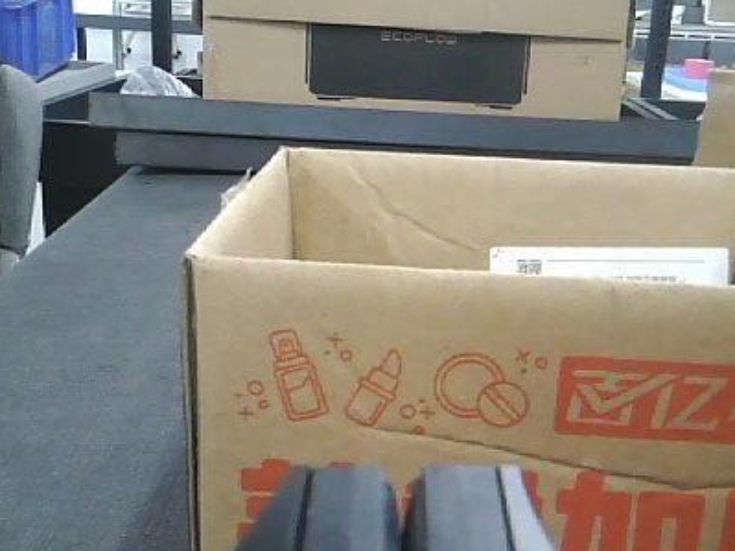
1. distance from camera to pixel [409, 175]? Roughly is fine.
39 centimeters
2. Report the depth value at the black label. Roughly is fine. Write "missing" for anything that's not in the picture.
101 centimeters
